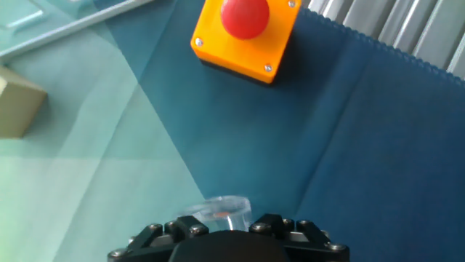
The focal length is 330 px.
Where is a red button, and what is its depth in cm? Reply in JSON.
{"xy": [244, 13], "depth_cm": 25.9}
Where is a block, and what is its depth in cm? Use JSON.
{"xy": [23, 95], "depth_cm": 32.0}
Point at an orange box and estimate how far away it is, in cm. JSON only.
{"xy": [251, 57], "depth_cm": 28.0}
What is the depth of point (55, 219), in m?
0.345
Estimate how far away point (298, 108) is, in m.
0.340
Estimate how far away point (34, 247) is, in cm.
34.5
